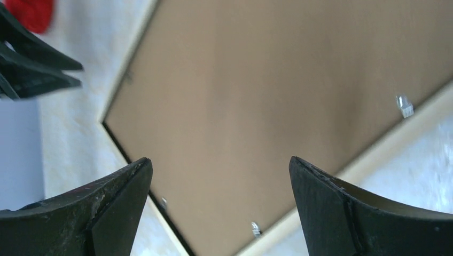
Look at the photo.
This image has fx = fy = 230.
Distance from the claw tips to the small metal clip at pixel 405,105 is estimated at 0.163 m.
